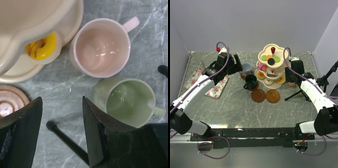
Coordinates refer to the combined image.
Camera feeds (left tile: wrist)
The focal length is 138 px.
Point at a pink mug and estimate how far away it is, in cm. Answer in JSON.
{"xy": [101, 47], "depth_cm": 29.0}
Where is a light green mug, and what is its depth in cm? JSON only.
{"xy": [129, 101], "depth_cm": 29.6}
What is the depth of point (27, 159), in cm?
9.5
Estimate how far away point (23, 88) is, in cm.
28.7
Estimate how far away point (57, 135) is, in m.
0.272
